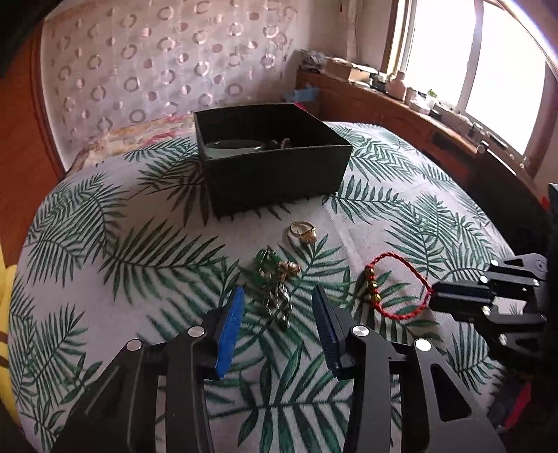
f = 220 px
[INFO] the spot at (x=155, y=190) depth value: 19.6 cm
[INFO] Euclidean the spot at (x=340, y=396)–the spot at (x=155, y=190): 24.1 cm
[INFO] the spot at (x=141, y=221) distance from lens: 16.7 cm
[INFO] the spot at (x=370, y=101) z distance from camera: 121.0 cm
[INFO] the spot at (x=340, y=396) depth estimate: 9.7 cm
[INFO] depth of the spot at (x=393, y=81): 112.7 cm
